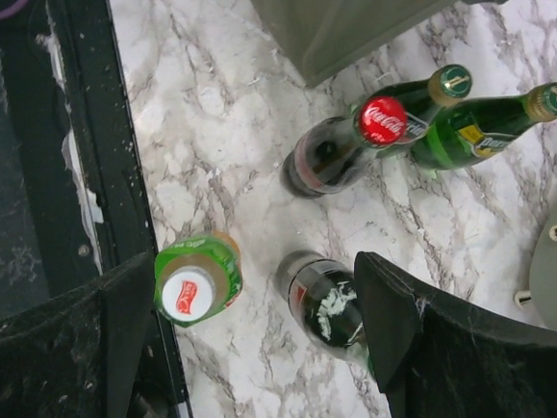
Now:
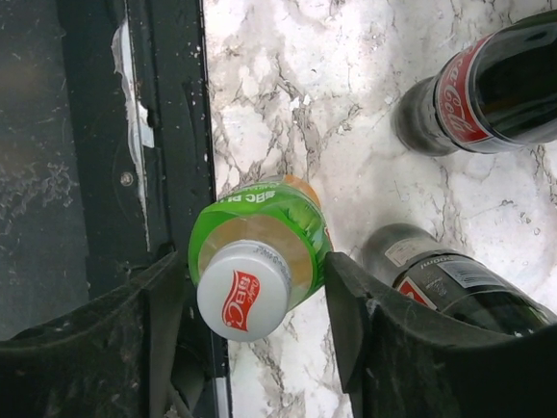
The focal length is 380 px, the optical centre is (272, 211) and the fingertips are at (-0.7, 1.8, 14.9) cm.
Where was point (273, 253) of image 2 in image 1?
[204, 272]
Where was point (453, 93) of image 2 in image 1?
[300, 162]
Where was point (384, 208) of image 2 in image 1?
[286, 241]
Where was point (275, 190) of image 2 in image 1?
[205, 239]
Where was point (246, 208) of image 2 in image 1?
[186, 250]
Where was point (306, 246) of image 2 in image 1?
[224, 270]
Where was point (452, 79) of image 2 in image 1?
[299, 153]
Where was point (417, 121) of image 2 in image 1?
[293, 178]
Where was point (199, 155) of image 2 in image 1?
[141, 223]
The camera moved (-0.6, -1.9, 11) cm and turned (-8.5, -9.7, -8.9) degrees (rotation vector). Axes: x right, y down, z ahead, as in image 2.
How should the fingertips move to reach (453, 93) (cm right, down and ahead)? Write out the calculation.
Same point in image 1: (300, 162)
Lens distortion: small
Without the rotation = (300, 162) rotated by (8.5, 9.7, 8.9) degrees = (380, 111)
Parallax in x = 380 − 453 = -73 px
Pixels from centre = 380 − 272 = 108 px
Depth = (focal length × move right − pixels from centre × move ahead) / parallax = (380 × (-0.6) − 108 × 11) / (-73) = (-228 − 1188) / (-73) = -1416 / (-73) = 19.4 cm
Right of the camera = (x − centre x) × depth / focal length = (453 − 272) × 19.4 / 380 = 9.2 cm
Down from the camera = (y − centre y) × depth / focal length = (93 − 211) × 19.4 / 380 = -6.0 cm
Offset = (right, down, depth) − fingertips = (9.2, -6.0, 19.4) − (-0.7, 1.8, 14.9) = (9.9, -7.8, 4.5) cm
Would closing now pinch that exact spot? no
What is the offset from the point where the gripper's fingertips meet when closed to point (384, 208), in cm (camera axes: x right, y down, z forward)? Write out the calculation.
Same point in image 1: (286, 241)
Lens distortion: small
Without the rotation = (286, 241) rotated by (8.5, 9.7, 8.9) degrees = (351, 192)
Parallax in x = 351 − 384 = -33 px
Pixels from centre = 351 − 272 = 79 px
Depth = (focal length × move right − pixels from centre × move ahead) / parallax = (380 × (-0.6) − 79 × 11) / (-33) = (-228 − 869) / (-33) = -1097 / (-33) = 33.2 cm
Right of the camera = (x − centre x) × depth / focal length = (384 − 272) × 33.2 / 380 = 9.8 cm
Down from the camera = (y − centre y) × depth / focal length = (208 − 211) × 33.2 / 380 = -0.3 cm
Offset = (right, down, depth) − fingertips = (9.8, -0.3, 33.2) − (-0.7, 1.8, 14.9) = (10.5, -2.1, 18.3) cm
Would closing now pinch that exact spot? no
